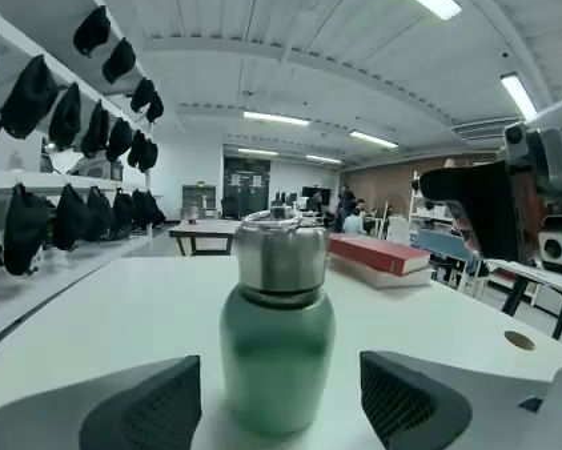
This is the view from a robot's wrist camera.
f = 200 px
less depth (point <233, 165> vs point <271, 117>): Point <271, 117>.
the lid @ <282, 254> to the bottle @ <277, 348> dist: 0.04 m.
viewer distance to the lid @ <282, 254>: 0.09 m.
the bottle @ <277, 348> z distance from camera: 0.08 m.
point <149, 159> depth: 1.33 m.
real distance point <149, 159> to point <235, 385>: 1.66 m.
